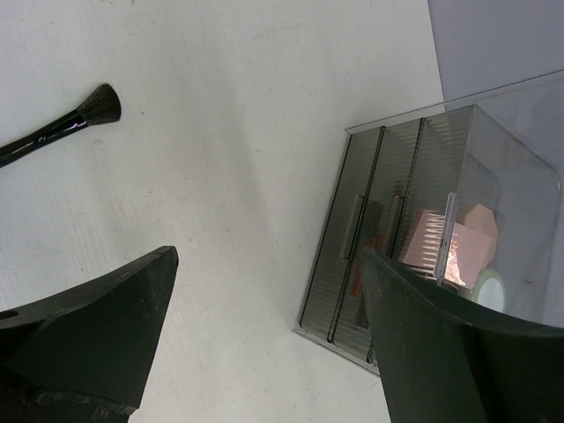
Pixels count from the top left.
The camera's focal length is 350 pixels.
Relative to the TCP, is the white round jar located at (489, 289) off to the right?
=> yes
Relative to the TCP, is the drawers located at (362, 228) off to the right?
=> yes
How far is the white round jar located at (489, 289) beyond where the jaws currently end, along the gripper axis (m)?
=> 0.082m
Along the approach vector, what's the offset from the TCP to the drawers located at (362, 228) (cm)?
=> 13.4cm
